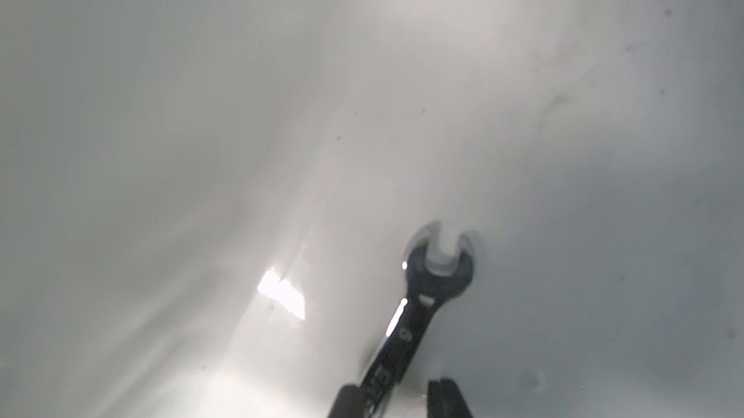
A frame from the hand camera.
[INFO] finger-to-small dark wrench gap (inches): 0.9
